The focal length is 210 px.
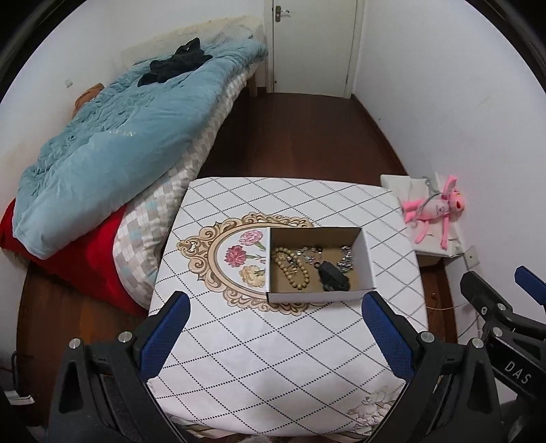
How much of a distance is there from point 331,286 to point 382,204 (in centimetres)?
27.9

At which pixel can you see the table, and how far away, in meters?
[290,358], 0.311 meters

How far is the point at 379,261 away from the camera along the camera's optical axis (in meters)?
0.41

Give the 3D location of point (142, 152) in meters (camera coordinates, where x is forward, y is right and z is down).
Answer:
(0.423, -0.332, -0.199)

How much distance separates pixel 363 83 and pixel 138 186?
2.13 metres

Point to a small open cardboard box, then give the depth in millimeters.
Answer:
[367,259], 341 millimeters

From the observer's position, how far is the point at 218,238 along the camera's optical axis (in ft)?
1.45

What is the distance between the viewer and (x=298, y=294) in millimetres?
312

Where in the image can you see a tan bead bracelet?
(290, 269)

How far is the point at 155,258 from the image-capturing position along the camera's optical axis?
1.454ft

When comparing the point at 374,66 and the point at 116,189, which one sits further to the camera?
the point at 374,66

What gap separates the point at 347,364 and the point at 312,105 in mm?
2094

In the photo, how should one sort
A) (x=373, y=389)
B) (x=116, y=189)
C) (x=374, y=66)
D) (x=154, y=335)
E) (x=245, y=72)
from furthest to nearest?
(x=374, y=66) > (x=245, y=72) > (x=116, y=189) > (x=373, y=389) > (x=154, y=335)

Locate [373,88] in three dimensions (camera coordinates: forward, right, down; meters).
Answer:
(1.388, 0.877, -1.265)

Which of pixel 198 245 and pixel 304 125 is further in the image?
pixel 304 125

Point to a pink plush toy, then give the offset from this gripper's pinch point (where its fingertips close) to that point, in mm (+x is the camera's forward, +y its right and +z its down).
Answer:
(437,208), offset (581, 712, -135)

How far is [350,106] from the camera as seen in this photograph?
5.995 ft

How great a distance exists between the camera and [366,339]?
32.3 cm

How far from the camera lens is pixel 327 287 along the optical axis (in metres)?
0.37

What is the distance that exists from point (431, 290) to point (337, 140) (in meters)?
1.20

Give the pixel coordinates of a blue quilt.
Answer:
(119,143)

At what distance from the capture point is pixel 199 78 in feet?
2.41
